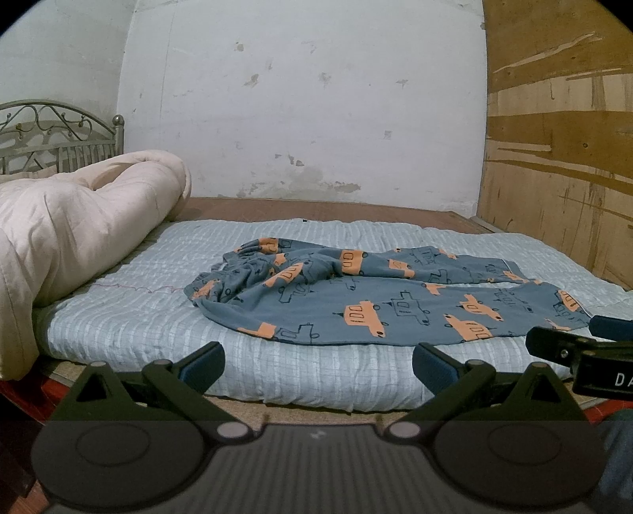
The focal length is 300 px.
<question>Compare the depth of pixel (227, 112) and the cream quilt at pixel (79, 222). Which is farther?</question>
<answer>That would be pixel (227, 112).</answer>
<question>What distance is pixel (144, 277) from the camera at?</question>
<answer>Pixel (144, 277) sits about 45.8 cm away.</answer>
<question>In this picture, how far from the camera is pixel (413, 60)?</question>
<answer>The camera is 131.8 cm from pixel (413, 60).</answer>
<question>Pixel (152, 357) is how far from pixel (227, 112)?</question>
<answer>164.0 cm or so.</answer>
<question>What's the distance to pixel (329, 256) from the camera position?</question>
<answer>It's roughly 48.3 cm from the lens.</answer>
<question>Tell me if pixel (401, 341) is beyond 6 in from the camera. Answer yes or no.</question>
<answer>yes</answer>
